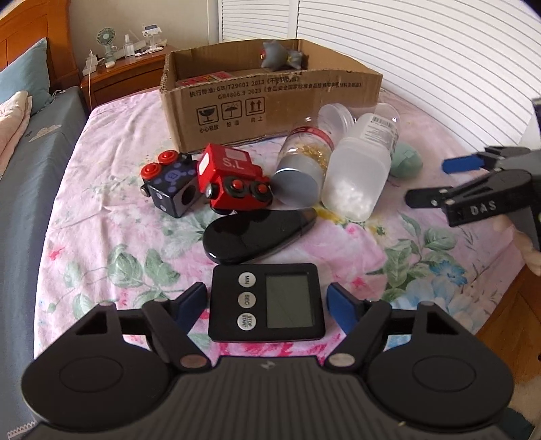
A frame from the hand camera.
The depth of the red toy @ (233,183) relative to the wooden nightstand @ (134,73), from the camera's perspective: closer.
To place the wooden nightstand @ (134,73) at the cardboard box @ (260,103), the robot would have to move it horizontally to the right in the image.
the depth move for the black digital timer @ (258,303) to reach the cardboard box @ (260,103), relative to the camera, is farther
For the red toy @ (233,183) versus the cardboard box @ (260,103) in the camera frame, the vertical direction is down.
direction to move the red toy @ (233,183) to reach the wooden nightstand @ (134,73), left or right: left
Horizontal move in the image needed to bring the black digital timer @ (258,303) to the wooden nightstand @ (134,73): left.
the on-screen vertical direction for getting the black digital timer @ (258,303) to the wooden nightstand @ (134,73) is up
